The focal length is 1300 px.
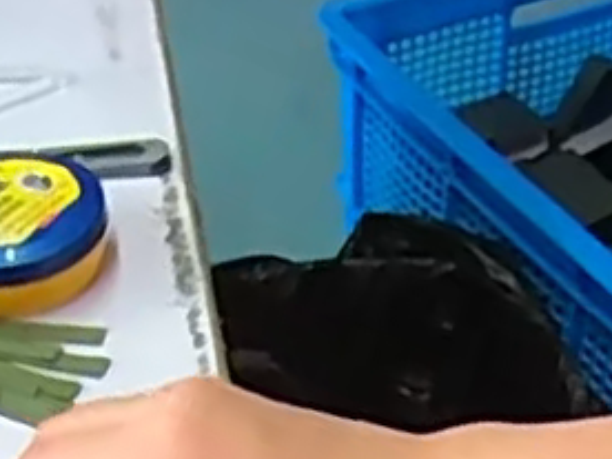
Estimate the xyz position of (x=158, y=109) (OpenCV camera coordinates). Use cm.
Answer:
(-7.0, -5.7, 62.1)

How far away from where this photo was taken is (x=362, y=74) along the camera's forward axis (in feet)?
3.612

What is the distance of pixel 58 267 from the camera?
0.509m

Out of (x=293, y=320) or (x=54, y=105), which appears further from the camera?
(x=293, y=320)

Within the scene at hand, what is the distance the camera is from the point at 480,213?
1013mm

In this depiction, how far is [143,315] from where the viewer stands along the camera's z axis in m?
0.511

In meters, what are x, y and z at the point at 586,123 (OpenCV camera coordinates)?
(0.280, -0.106, 1.287)

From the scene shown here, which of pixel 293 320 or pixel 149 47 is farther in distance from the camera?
pixel 293 320

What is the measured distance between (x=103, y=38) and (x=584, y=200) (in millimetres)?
610

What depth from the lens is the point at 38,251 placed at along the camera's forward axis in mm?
503

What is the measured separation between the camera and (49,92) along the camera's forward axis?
2.057 ft

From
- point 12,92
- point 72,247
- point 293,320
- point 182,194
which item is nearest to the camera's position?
point 72,247

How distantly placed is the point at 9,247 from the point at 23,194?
30 millimetres

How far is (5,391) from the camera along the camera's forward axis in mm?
472

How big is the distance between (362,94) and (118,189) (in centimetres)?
58.4

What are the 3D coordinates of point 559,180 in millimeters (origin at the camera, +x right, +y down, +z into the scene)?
(232, -45, 1186)

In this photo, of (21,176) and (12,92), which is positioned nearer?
(21,176)

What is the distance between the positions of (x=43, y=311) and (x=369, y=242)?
19.57 inches

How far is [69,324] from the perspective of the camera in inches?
19.89

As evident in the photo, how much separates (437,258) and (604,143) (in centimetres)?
34.6

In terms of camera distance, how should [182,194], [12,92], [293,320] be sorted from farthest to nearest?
[293,320] → [12,92] → [182,194]

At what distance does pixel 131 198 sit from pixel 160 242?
0.030 metres

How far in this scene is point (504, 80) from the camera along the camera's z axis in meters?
1.271
